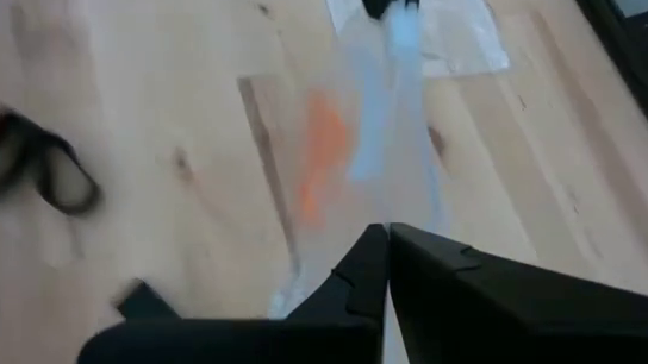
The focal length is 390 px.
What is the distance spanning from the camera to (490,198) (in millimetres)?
291

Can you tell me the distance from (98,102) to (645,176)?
0.445m

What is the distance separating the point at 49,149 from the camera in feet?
0.805

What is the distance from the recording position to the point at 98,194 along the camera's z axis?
0.244 metres

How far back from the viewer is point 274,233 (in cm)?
25.6

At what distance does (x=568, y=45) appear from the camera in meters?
0.358

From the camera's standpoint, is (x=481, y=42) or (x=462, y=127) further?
(x=481, y=42)

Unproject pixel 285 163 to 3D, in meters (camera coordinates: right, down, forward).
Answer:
(-0.027, -0.013, 0.272)

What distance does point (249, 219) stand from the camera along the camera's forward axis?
25.6 cm

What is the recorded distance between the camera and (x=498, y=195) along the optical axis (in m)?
0.293

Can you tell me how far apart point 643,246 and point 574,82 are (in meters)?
0.157

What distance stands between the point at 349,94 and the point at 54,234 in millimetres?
214

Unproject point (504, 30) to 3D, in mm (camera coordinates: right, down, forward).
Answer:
(171, -144, 350)

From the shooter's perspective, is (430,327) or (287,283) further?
(287,283)

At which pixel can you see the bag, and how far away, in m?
(362, 135), 0.289 m

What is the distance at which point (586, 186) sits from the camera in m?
0.311

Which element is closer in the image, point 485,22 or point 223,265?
point 223,265

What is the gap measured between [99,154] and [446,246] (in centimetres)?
24.4
